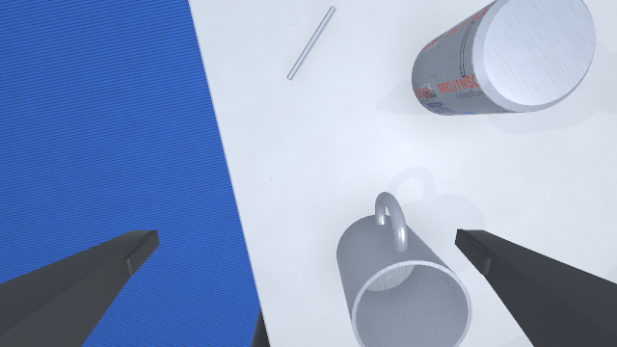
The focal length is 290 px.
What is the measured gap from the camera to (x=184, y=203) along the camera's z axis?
43.49 inches

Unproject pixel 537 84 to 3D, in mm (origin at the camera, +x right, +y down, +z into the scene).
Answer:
(137, -54, 175)

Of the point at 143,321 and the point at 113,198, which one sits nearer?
the point at 113,198

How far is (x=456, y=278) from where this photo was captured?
20.6 cm

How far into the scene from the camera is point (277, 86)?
0.915 ft

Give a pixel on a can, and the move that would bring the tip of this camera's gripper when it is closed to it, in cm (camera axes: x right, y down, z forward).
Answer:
(507, 59), offset (11.8, -8.9, 7.4)

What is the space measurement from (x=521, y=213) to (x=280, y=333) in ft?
0.95

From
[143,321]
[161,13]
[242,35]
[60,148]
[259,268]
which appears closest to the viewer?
[242,35]

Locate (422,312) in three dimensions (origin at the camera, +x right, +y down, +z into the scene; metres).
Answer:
(0.102, 0.125, 0.261)

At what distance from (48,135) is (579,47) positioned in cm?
141.1

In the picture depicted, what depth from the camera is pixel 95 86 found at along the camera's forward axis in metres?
1.02

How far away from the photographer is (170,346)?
121.2 centimetres

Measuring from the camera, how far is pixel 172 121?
1.05 meters

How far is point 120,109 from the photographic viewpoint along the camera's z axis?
1.04 metres

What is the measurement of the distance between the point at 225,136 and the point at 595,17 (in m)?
0.37

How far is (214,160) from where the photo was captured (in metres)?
1.08

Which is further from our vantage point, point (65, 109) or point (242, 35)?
point (65, 109)

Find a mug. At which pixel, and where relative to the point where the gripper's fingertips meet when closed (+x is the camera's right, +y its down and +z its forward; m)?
(402, 291), offset (0.097, 0.101, 0.203)

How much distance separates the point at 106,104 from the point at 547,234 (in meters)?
1.25
